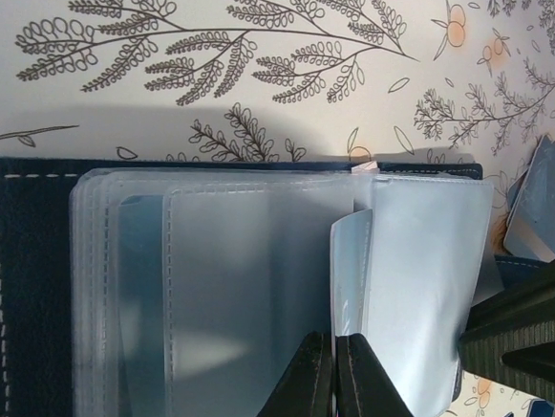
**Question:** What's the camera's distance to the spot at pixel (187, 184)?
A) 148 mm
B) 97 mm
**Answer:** B)

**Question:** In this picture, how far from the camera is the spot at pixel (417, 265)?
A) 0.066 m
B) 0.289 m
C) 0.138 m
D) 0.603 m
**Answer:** C)

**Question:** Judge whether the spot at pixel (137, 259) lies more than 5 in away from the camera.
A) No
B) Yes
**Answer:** A)

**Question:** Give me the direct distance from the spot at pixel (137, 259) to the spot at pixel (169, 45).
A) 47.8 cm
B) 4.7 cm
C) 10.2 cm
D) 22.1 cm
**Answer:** B)

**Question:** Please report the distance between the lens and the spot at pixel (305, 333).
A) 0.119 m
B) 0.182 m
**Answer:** A)

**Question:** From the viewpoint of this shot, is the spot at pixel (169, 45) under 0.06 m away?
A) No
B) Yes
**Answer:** A)

